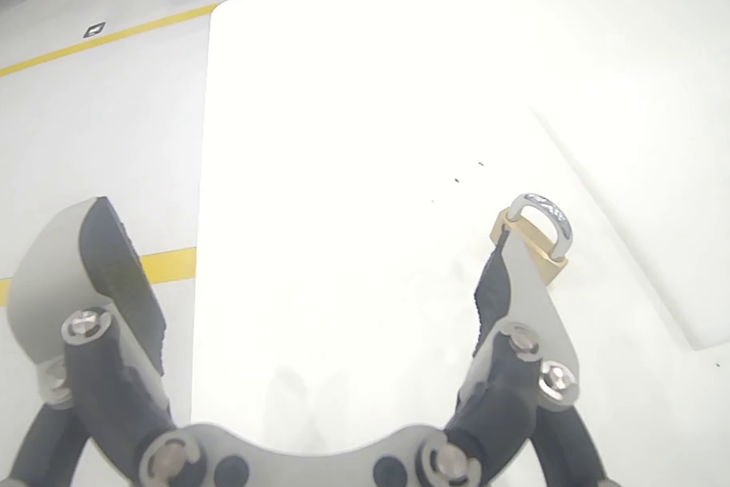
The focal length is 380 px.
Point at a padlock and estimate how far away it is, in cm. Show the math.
Position in the image: (549, 258)
Edges: (506, 209), (567, 258)
Size in pixels = sqrt((567 - 506)^2 + (258 - 209)^2) = 78 px
Real size ≈ 4.0 cm
Distance = focal length * real size / size in pixels = 380 * 4.0 / 78 = 19.5 cm
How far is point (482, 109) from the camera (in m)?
0.306
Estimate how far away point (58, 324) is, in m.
0.087
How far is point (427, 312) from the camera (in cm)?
23.6
